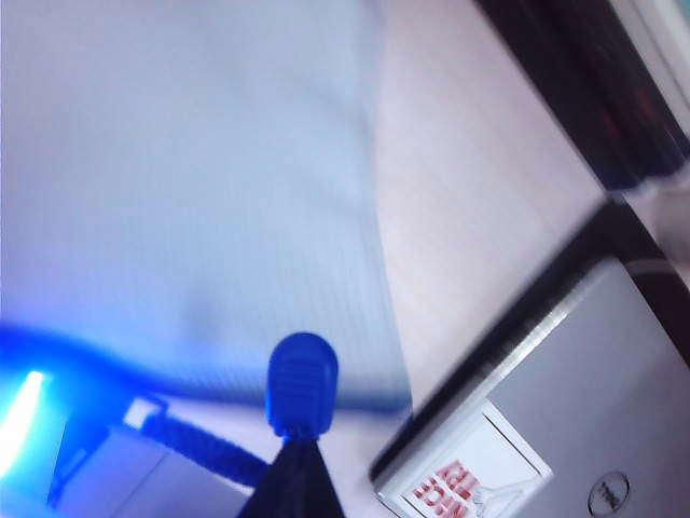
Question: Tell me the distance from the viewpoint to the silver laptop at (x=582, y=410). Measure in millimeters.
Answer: 350 mm.

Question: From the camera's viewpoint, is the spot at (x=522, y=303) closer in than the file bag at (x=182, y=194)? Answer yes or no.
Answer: No.

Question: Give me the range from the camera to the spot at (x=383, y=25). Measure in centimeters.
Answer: 27.8 cm.

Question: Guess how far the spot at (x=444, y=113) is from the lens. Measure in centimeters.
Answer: 30.1 cm.

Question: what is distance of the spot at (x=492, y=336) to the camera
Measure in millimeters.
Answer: 343 mm.

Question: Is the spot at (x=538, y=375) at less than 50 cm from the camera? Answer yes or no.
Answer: Yes.

